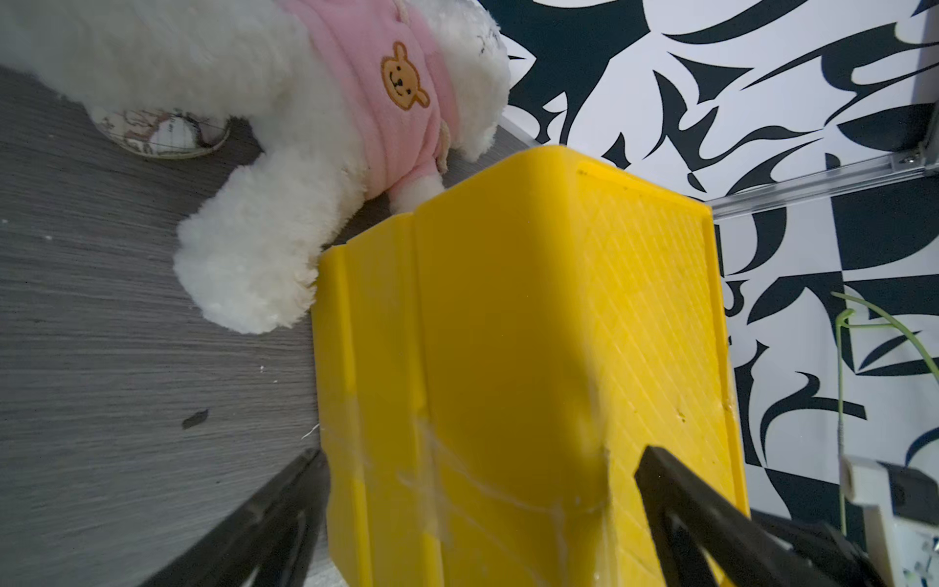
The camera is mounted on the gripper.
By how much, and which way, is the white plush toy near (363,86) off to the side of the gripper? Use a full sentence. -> Laterally, the white plush toy near (363,86) lies away from the gripper tips by 7 cm left.
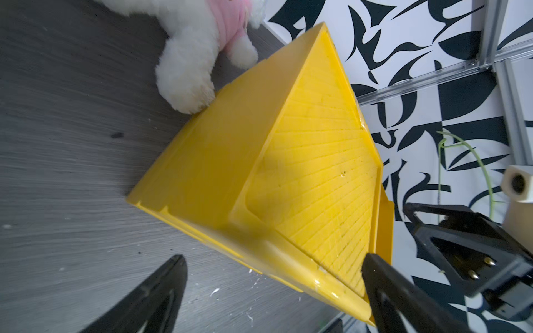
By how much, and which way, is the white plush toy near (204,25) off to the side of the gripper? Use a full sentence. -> Laterally, the white plush toy near (204,25) lies away from the gripper tips by 9 cm left.
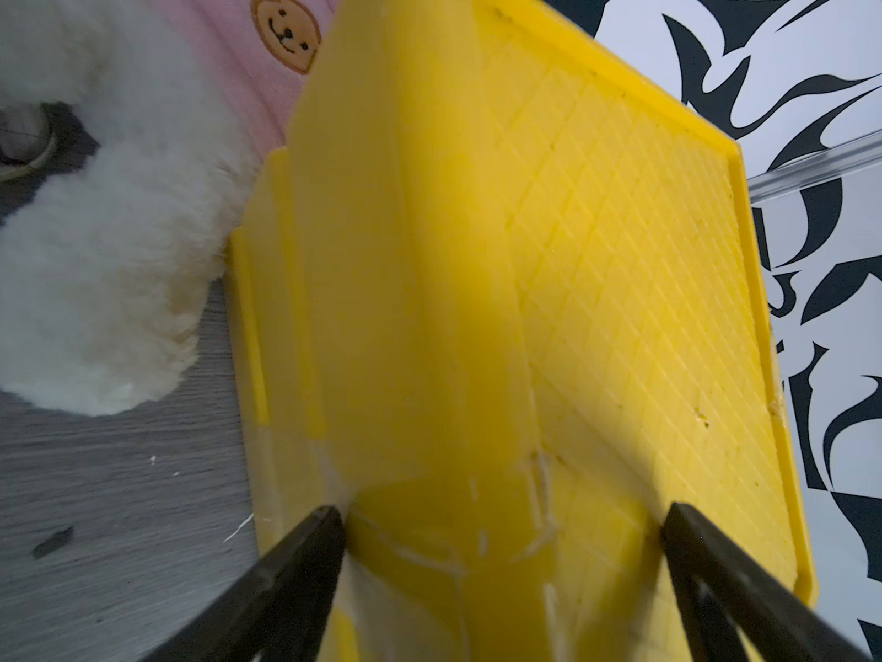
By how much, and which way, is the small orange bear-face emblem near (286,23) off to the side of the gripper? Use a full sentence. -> Laterally, the small orange bear-face emblem near (286,23) lies away from the gripper tips by 10 cm left.
